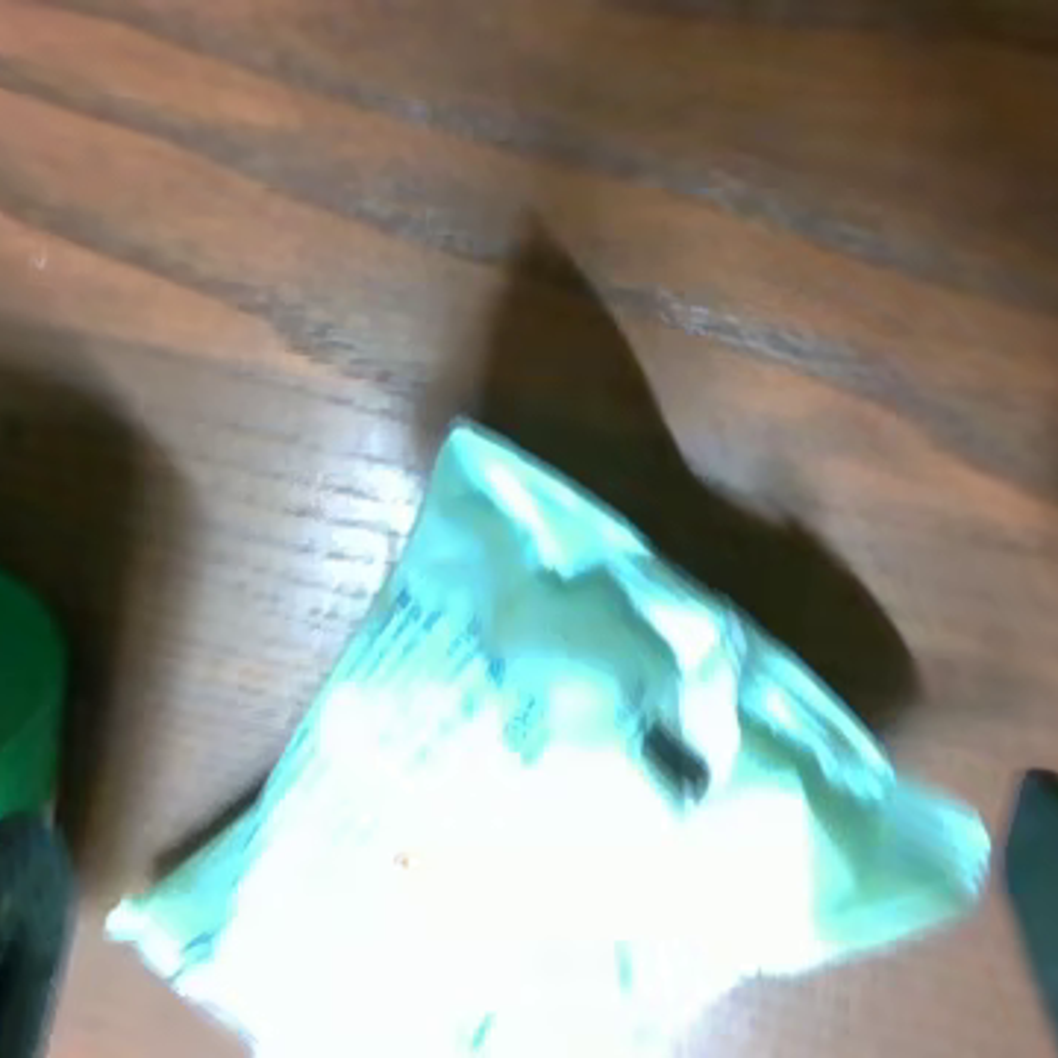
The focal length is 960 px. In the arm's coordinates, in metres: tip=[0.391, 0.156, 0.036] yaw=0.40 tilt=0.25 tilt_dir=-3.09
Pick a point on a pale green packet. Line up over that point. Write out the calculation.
Pale green packet: at (589, 821)
Where the gripper would land: (528, 822)
Error right in the image: about 0.007 m
Error up in the image: about 0.001 m
Image right, in the arm's axes = (cos(yaw), sin(yaw)) = (cos(0.40), sin(0.40)) = (0.921, 0.389)
Image up, in the arm's axes = (-sin(yaw), cos(yaw)) = (-0.389, 0.921)
Move = error right * image right + error up * image up = 0.007 * (0.921, 0.389) + 0.001 * (-0.389, 0.921) = (0.006, 0.004) m
Goal = tip + move = (0.391, 0.156) + (0.006, 0.004) = (0.397, 0.160) m
Distance to move = sqrt(0.006^2 + 0.004^2) = 0.007 m
Already lined up (within 0.02 m)? 0.007 < 0.02, so yes
